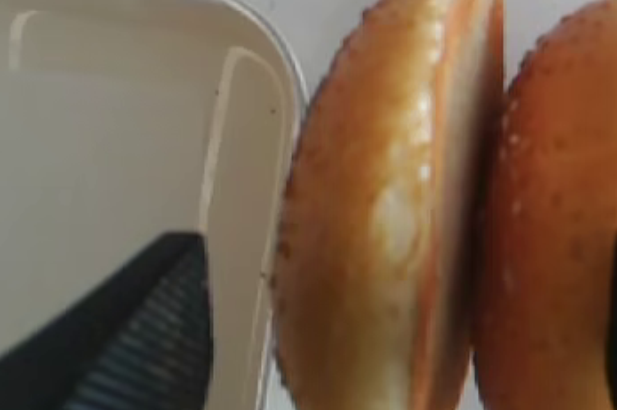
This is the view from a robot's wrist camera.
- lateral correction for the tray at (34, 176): left
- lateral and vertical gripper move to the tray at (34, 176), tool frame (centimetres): left 10.2 / down 3.6
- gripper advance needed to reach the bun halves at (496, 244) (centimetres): 1.7
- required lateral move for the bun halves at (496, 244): right
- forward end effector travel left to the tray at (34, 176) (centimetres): 11.1
